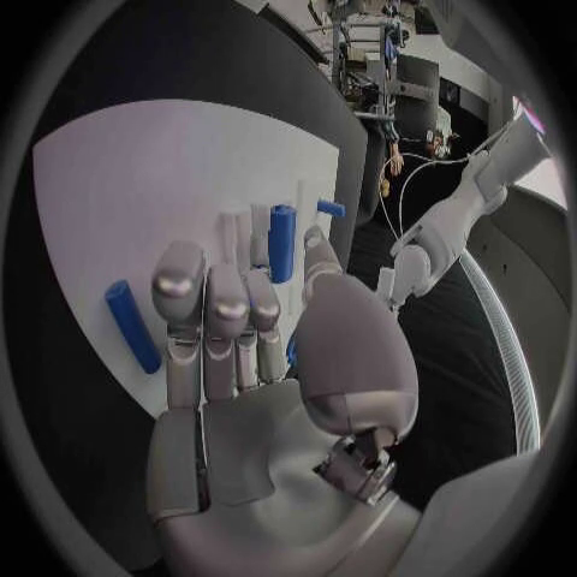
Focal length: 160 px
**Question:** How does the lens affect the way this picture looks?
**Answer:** Strong fisheye distortion with dark, rounded edges

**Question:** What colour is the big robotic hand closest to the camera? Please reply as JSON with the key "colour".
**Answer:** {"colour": "grey"}

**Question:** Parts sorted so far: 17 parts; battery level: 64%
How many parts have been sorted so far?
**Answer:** So far, 17 parts have been sorted.

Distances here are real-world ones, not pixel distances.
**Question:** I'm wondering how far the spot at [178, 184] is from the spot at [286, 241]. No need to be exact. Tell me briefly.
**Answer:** It's about 0.09 m.

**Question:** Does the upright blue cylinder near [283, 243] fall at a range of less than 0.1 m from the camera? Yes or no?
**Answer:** no

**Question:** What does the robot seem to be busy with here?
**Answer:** Handling or sorting small objects on a table

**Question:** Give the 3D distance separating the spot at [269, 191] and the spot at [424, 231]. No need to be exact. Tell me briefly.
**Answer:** Just about 0.34 m.

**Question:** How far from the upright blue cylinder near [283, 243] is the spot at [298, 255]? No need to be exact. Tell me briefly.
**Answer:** roughly 0.09 m

